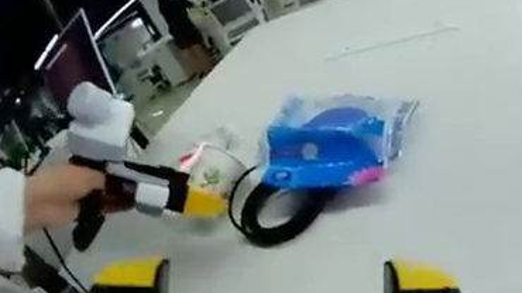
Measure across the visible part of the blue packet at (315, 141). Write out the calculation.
Real size ≈ 15.2 cm
Edges: (263, 141), (402, 141)
Apparent size = 402 - 263 = 139 px
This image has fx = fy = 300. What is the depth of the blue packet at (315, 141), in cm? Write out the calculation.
Depth = focal length * real size / apparent size = 300 * 15.2 / 139 = 32.8 cm
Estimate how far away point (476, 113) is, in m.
0.290
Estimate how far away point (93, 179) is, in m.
0.251
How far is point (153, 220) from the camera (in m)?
0.441
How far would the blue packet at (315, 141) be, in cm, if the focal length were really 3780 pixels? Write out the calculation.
Depth = focal length * real size / apparent size = 3780 * 15.2 / 139 = 413.4 cm
